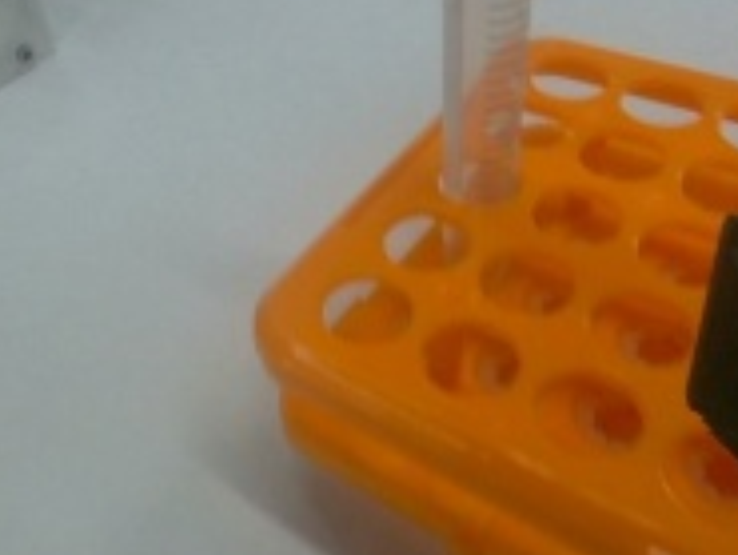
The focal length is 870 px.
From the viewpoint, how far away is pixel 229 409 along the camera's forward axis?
0.215 m

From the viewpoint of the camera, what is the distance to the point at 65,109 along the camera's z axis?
309mm

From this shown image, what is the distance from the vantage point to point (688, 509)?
0.142m

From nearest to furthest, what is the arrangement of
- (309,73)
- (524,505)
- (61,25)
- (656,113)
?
(524,505) < (656,113) < (309,73) < (61,25)

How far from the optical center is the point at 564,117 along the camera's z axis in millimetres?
212

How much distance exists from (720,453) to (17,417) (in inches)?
6.30

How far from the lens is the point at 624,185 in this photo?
0.637 ft

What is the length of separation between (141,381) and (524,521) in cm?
10.5

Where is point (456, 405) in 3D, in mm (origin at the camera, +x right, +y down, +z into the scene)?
(15, 22, 156)

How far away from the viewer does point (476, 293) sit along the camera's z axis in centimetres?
17.3

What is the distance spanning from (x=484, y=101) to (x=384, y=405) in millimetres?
64

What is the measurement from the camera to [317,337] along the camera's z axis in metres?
0.168

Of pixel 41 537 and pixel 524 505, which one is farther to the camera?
pixel 41 537

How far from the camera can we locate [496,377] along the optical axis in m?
0.165

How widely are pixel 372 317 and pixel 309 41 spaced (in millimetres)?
189

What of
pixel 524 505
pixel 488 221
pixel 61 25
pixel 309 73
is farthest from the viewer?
pixel 61 25

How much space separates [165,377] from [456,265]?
0.085m

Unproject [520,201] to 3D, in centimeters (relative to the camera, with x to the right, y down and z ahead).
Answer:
(3.1, -1.6, 19.2)

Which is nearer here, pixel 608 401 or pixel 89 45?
pixel 608 401

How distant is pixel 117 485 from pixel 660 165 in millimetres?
142

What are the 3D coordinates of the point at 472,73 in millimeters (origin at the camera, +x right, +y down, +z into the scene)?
(19, -40, 173)

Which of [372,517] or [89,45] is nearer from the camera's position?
[372,517]

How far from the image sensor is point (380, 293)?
177 mm
